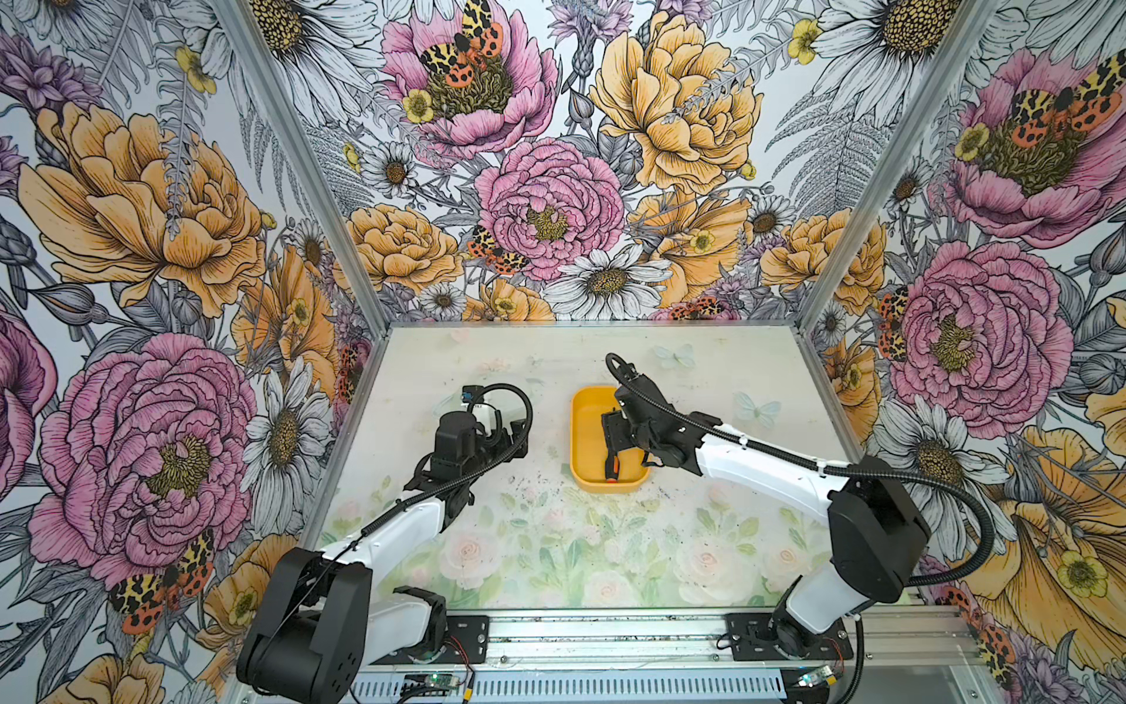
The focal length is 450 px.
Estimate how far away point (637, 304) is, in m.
1.240
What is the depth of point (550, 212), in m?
1.024
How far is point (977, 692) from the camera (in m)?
0.710
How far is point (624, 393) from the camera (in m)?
0.679
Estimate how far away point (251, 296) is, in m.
0.775
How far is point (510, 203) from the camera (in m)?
1.009
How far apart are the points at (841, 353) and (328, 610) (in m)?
1.171
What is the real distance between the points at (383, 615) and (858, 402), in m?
1.062
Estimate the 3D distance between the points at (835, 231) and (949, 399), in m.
0.465
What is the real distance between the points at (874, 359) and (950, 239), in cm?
29.4
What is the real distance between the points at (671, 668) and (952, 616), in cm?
52.1
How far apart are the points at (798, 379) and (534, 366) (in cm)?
68.7
